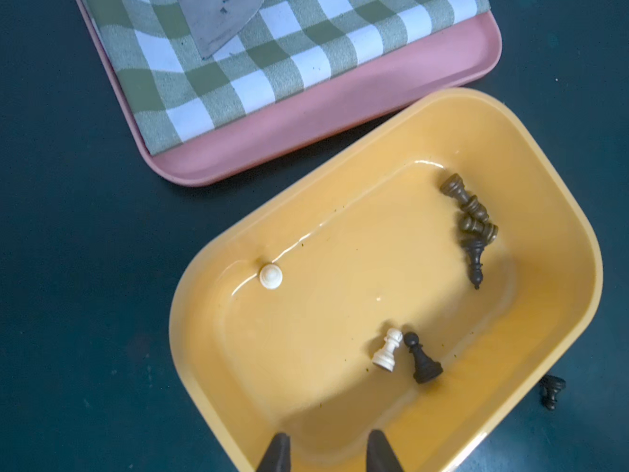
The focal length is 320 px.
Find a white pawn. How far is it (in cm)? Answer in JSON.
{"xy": [383, 358], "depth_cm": 21.6}
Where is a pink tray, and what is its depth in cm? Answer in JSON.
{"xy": [456, 56], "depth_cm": 26.6}
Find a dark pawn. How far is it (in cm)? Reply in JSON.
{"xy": [427, 368], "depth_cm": 21.9}
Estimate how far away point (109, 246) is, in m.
0.21
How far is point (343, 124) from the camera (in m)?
0.23
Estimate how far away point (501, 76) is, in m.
0.28
